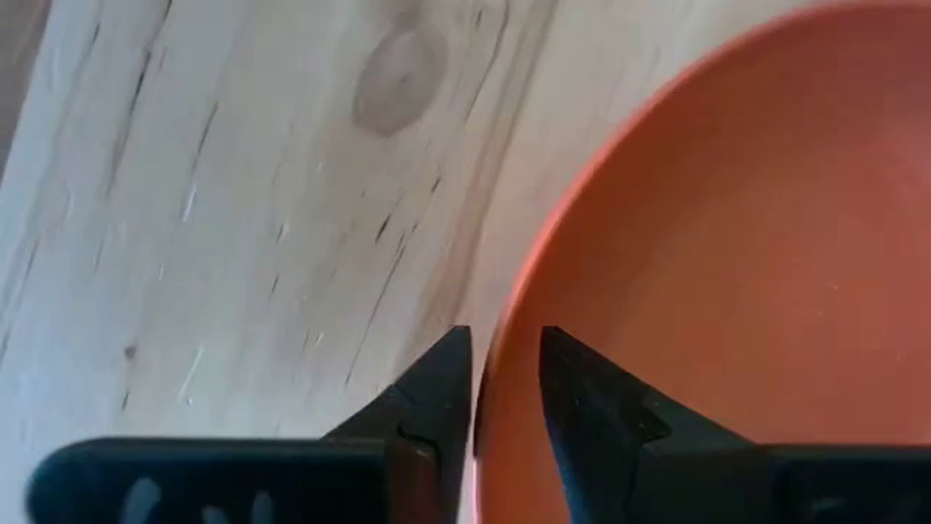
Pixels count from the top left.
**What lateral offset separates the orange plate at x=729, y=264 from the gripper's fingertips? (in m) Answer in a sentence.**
Seen from the wrist camera, the orange plate at x=729, y=264 is offset from the fingertips by 0.059 metres right.

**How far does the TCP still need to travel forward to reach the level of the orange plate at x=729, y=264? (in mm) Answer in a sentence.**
Moving straight along its axis, the tool tip reaches the level of the orange plate at x=729, y=264 after 21 millimetres.

